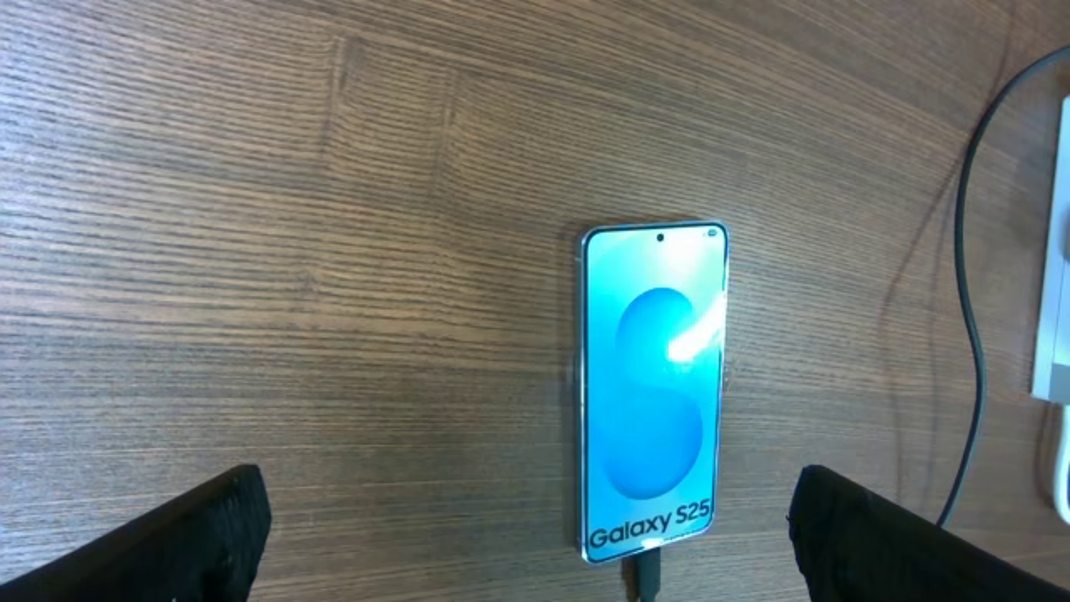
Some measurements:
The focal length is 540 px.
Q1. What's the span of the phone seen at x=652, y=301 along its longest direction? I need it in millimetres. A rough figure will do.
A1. 143 mm

